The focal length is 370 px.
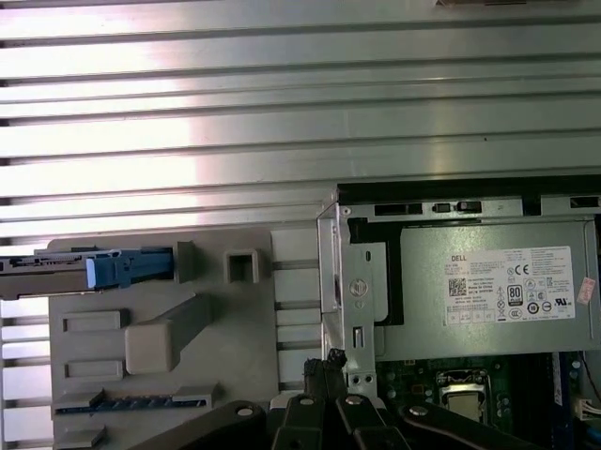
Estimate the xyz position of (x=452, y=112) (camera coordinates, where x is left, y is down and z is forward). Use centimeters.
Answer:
(-15.5, -11.9, 37.9)

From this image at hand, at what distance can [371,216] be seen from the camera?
0.670 ft

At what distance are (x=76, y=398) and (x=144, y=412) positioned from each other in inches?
2.41

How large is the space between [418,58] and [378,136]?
0.092 metres

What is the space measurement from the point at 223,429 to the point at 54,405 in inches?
12.83

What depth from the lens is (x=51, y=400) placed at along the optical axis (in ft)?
1.179

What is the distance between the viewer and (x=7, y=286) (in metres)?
0.211

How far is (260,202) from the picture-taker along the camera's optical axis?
14.61 inches

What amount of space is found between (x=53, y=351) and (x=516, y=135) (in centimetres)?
51.0

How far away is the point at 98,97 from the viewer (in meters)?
0.371

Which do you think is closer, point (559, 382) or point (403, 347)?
point (403, 347)

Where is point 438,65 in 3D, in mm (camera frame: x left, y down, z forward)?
(-141, -169, 380)

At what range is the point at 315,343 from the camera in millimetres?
368

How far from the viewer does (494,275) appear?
8.43 inches

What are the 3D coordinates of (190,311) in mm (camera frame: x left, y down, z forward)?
(88, 65, 294)

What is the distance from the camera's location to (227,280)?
0.323 m

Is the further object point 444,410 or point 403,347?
point 403,347

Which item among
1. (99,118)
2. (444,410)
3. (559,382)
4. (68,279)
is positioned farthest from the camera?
(99,118)

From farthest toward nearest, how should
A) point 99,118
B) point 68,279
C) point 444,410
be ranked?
1. point 99,118
2. point 68,279
3. point 444,410

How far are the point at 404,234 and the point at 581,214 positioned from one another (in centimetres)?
10.1

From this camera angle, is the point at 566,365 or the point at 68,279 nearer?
the point at 68,279

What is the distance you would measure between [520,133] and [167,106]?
0.363 m

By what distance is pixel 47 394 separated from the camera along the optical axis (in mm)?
359
